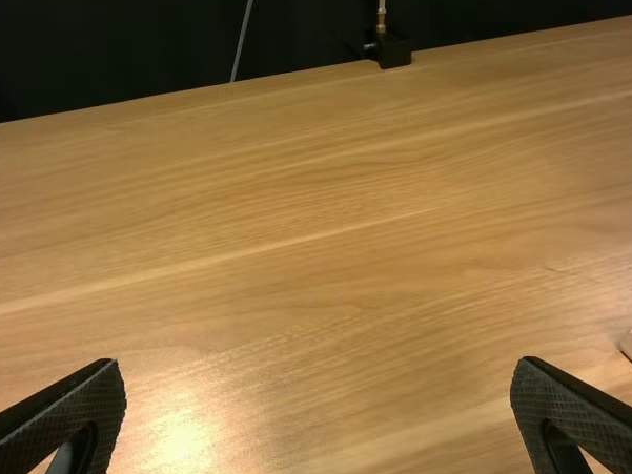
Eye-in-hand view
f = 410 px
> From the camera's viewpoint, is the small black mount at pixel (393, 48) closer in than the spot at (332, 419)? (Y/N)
N
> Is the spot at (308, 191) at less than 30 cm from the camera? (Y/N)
N
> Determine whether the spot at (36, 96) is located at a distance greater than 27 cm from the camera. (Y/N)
Y
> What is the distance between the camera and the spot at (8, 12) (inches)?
21.2 in
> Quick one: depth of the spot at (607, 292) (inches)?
10.3 in
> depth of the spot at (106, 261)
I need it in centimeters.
31.7 cm
